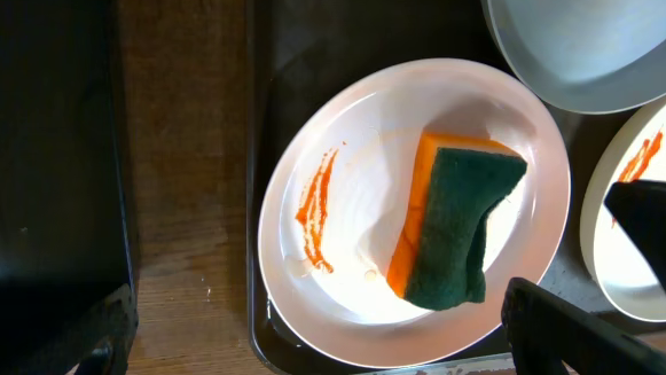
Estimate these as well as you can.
Q1. To slide the sponge away from the centre of the photo, which side of it should I push, right or left?
A1. Left.

Q2. Which side should I shove the sponge from, left or right, so it slides out of the frame across the closer side edge?
A2. Left.

